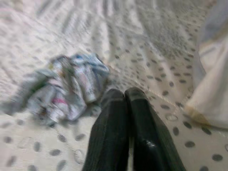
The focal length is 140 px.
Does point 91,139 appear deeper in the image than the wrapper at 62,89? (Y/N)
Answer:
N.
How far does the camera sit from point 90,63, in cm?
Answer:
Around 16.3 centimeters.
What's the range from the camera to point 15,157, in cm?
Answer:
Around 12.0 centimeters.
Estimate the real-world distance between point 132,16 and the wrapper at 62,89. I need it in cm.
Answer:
Around 22.8 centimeters.
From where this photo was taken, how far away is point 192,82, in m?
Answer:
Around 0.172 meters.
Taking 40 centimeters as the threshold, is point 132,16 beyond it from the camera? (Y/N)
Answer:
N.
